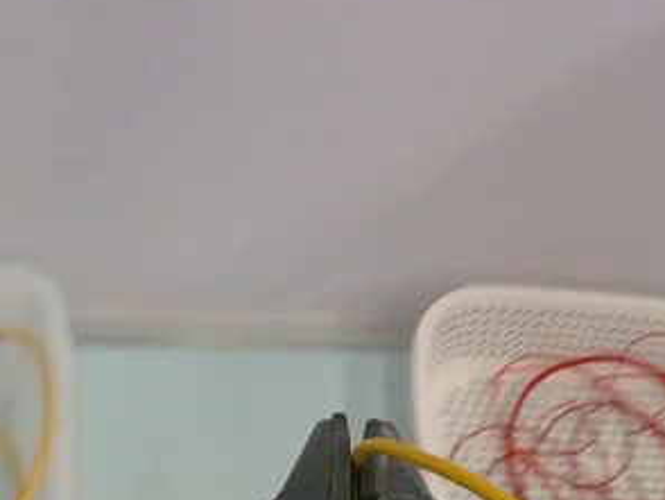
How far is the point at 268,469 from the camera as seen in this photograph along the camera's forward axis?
0.652m

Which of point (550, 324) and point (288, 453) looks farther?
point (550, 324)

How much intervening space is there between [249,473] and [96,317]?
0.613 feet

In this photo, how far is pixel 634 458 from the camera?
28.41 inches

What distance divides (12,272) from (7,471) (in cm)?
14.1

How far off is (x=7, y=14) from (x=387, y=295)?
1.222ft

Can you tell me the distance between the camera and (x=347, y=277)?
732 mm

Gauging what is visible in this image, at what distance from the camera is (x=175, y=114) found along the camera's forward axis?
0.584 m

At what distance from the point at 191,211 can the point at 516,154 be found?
23.9 cm

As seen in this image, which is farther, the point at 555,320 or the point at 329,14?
the point at 555,320

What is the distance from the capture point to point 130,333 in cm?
73.0

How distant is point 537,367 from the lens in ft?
2.504

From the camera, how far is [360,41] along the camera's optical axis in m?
0.552

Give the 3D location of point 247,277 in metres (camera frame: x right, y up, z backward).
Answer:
(-0.068, -0.023, -0.720)

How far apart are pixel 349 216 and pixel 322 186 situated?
1.60 inches

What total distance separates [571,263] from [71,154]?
0.409m

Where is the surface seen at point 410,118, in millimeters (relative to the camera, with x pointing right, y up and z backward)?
(53, 87, -604)

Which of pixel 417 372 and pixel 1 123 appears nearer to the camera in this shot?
pixel 1 123

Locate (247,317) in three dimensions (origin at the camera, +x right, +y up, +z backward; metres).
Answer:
(-0.072, -0.059, -0.754)

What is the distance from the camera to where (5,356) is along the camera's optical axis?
25.62 inches

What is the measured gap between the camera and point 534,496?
2.235 feet

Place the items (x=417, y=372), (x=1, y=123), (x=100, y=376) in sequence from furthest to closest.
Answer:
(x=100, y=376), (x=417, y=372), (x=1, y=123)

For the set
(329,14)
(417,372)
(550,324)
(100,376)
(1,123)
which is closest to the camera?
(329,14)
